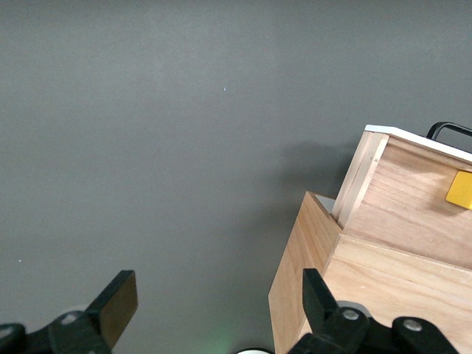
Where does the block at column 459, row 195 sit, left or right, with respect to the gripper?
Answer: That's right.
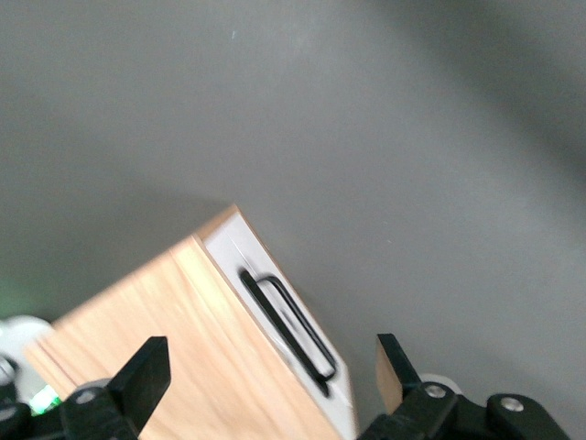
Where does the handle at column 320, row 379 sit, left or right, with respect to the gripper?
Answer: That's right.
